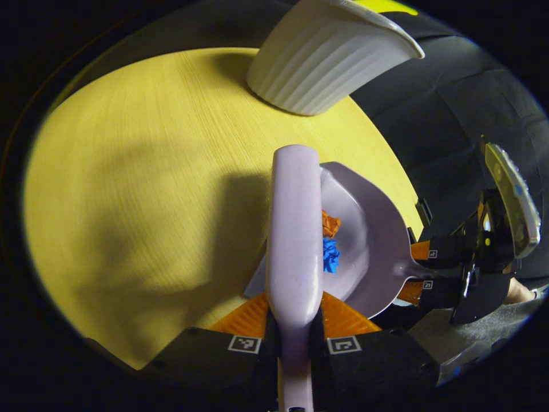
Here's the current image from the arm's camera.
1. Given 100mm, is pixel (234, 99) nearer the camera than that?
No
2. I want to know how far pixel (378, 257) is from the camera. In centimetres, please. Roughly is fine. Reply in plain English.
Looking through the camera, pixel (378, 257) is about 22cm away.
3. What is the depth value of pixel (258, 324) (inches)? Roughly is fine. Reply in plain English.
Looking through the camera, pixel (258, 324) is about 3in away.
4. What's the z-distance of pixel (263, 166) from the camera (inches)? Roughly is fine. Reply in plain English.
In camera coordinates, pixel (263, 166) has a depth of 9in.
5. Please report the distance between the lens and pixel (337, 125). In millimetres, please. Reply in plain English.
Seen from the camera, pixel (337, 125) lies at a depth of 344mm.
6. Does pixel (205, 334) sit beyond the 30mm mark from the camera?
Yes
